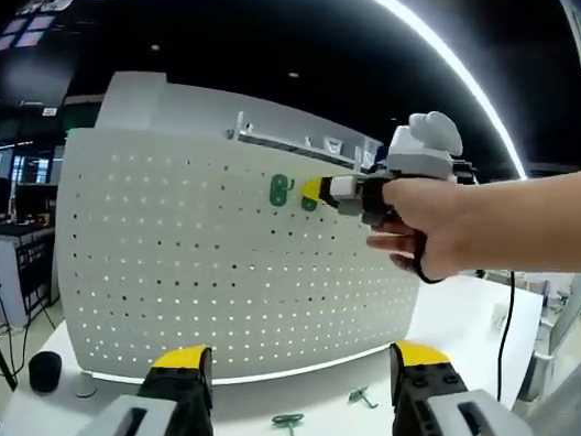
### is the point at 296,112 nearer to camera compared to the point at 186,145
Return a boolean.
false

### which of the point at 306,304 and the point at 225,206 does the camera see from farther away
point at 306,304

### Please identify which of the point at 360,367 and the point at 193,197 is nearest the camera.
point at 193,197

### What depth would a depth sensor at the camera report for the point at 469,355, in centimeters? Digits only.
38.2

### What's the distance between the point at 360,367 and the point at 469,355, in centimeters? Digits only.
31.9

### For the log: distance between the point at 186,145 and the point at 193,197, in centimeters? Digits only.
6.8

